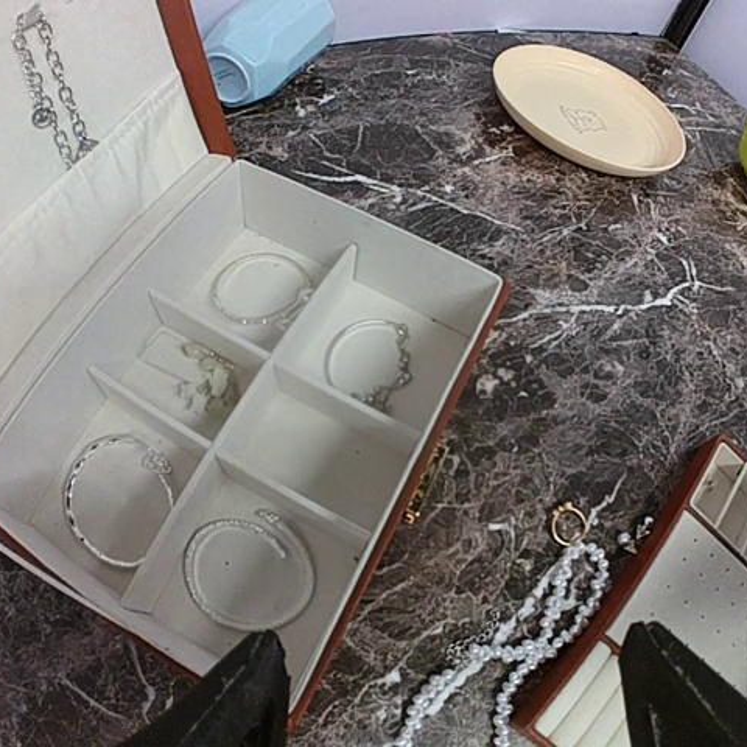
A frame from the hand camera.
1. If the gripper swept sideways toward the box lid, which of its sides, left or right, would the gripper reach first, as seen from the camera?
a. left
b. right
b.
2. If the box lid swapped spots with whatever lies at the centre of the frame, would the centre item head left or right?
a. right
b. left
b.
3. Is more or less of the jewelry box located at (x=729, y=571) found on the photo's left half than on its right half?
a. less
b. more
a.
